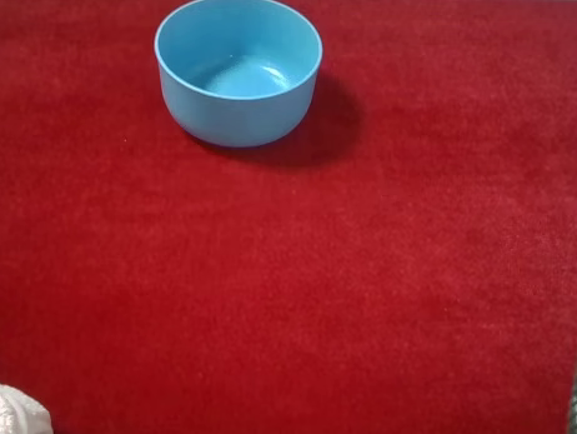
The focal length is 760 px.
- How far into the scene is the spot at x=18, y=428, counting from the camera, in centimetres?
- Approximately 31.7 centimetres
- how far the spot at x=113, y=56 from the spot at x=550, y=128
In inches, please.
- Approximately 13.0 inches
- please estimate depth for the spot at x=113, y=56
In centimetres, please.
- Approximately 57.6 centimetres
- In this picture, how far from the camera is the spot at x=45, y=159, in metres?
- Approximately 0.504 metres
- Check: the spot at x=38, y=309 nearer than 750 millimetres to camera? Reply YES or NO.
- YES
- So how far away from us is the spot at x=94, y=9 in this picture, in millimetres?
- Approximately 610 millimetres
